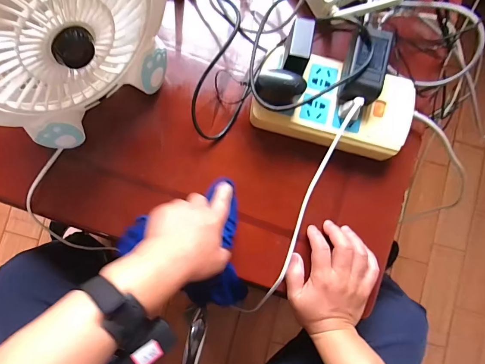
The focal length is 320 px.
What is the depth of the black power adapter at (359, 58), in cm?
39.2
